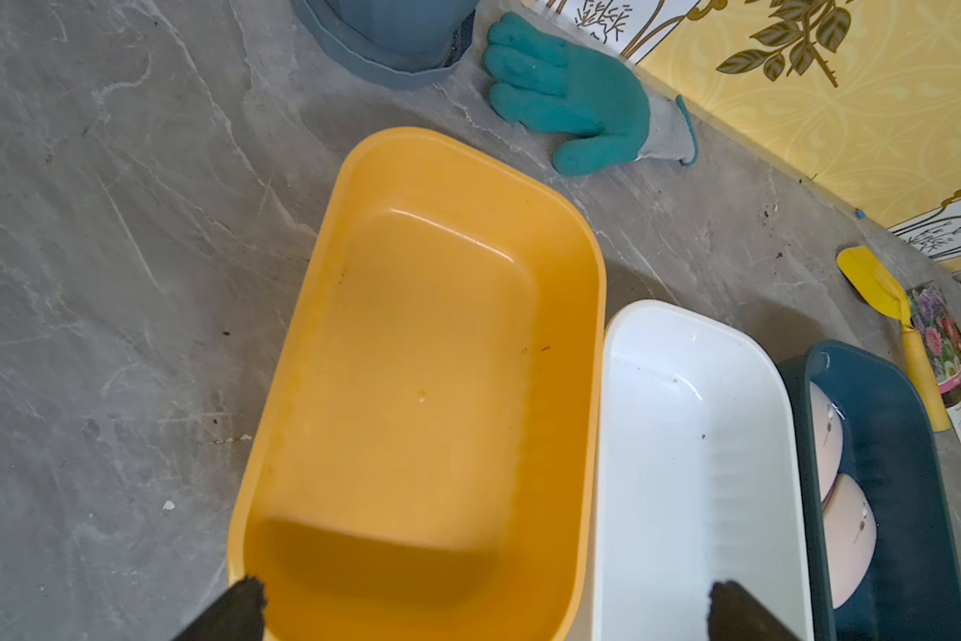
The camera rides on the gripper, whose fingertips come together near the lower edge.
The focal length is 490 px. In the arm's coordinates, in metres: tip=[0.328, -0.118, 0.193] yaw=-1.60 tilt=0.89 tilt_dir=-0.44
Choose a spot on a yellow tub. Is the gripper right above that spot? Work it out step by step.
Yellow tub: pixel (413, 504)
Where the gripper would land: (323, 547)
Offset right in the picture ≈ 0.047 m
Offset up in the picture ≈ 0.020 m
Picture right, in the arm's axes = (cos(yaw), sin(yaw)) = (cos(-1.60), sin(-1.60)) = (-0.029, -1.000)
Picture up, in the arm's axes = (-sin(yaw), cos(yaw)) = (1.000, -0.029)
Move = offset right × picture right + offset up × picture up = 0.047 × (-0.029, -1.000) + 0.020 × (1.000, -0.029) = (0.019, -0.048) m
New position = tip + move = (0.328, -0.118) + (0.019, -0.048) = (0.347, -0.166) m
Length of the move = √(0.019² + (-0.048)²) = 0.052 m
Lined up (within 0.02 m)? 0.052 ≥ 0.02, so no
